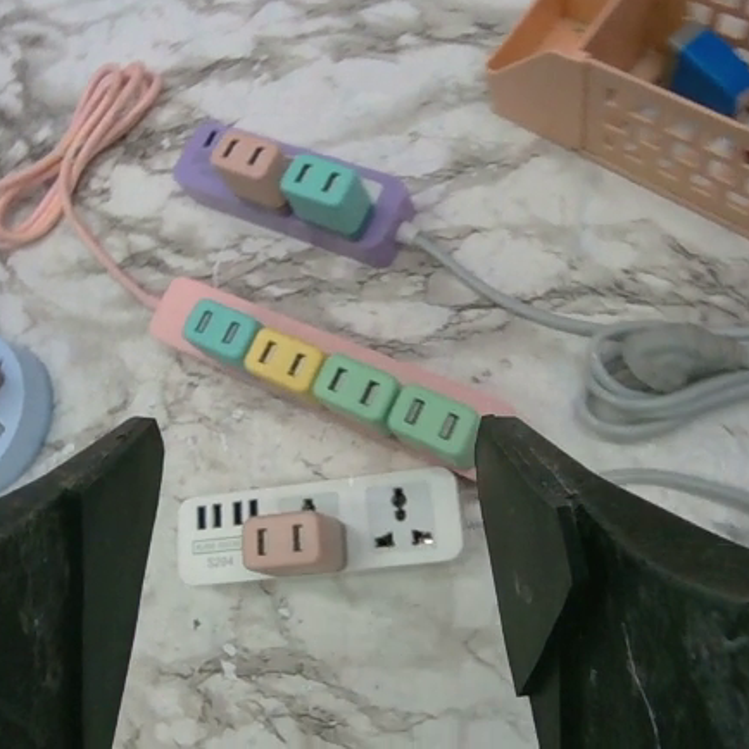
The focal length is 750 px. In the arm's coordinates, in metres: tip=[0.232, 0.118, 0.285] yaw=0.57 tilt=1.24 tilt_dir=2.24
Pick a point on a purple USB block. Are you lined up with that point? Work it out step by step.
Purple USB block: at (373, 247)
Where the gripper would land if lowered straight down: (480, 543)
Offset right in the image ≈ -0.048 m
Offset up in the image ≈ 0.168 m
Image right, in the arm's axes = (cos(yaw), sin(yaw)) = (cos(0.57), sin(0.57)) = (0.842, 0.540)
Image up, in the arm's axes = (-sin(yaw), cos(yaw)) = (-0.540, 0.842)
Move = offset right · image right + offset up · image up = -0.048 · (0.842, 0.540) + 0.168 · (-0.540, 0.842) = (-0.131, 0.116) m
Goal = tip + move = (0.232, 0.118) + (-0.131, 0.116) = (0.101, 0.234) m
Distance to move = √((-0.131)² + 0.116²) = 0.175 m
Lined up (within 0.02 m)? 0.175 ≥ 0.02, so no
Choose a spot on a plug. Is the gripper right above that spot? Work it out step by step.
Plug: at (292, 541)
Where the gripper would land if lowered straight down: (480, 543)
Offset right in the image ≈ -0.080 m
Offset up in the image ≈ -0.002 m
Image right, in the arm's axes = (cos(yaw), sin(yaw)) = (cos(0.57), sin(0.57)) = (0.842, 0.540)
Image up, in the arm's axes = (-sin(yaw), cos(yaw)) = (-0.540, 0.842)
Move = offset right · image right + offset up · image up = -0.080 · (0.842, 0.540) + (-0.002) · (-0.540, 0.842) = (-0.066, -0.045) m
Goal = tip + move = (0.232, 0.118) + (-0.066, -0.045) = (0.166, 0.073) m
Distance to move = √((-0.066)² + (-0.045)²) = 0.080 m
Lined up (within 0.02 m)? 0.080 ≥ 0.02, so no
